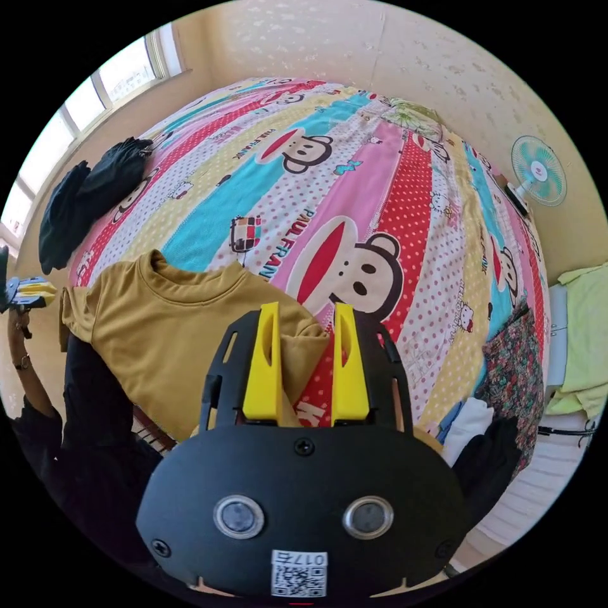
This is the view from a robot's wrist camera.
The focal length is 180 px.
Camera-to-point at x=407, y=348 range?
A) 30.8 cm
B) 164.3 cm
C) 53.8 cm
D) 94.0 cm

A)

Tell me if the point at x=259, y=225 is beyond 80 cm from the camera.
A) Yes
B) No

B)

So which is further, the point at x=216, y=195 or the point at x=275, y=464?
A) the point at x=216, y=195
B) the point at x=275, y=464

A)

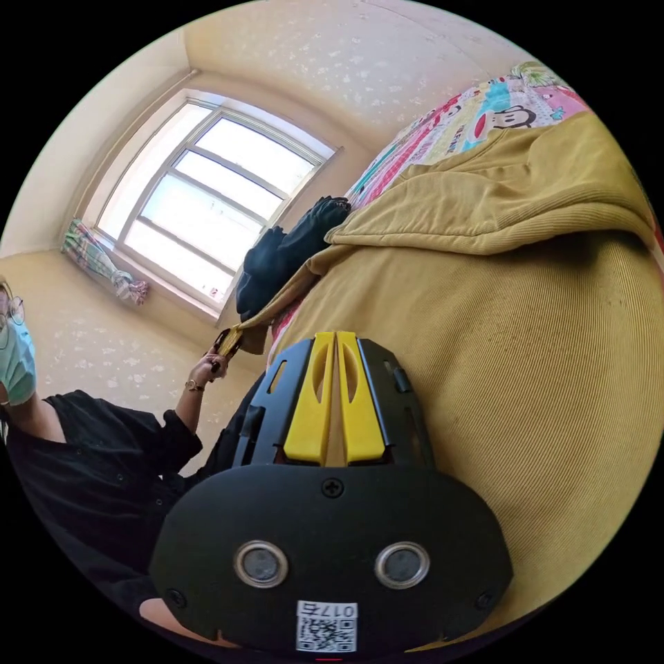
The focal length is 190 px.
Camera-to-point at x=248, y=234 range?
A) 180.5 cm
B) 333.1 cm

A)

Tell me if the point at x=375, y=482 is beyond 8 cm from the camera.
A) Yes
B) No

B)

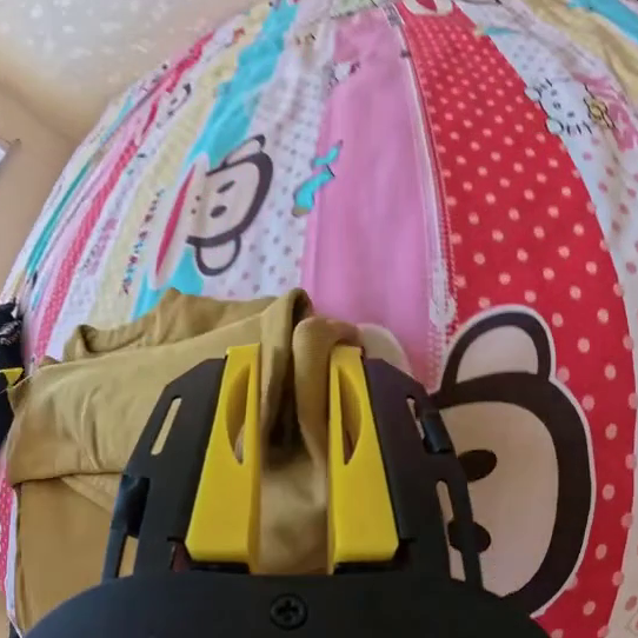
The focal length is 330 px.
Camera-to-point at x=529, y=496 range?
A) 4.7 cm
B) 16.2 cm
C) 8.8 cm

B)

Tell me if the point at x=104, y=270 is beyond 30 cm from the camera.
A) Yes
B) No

A)

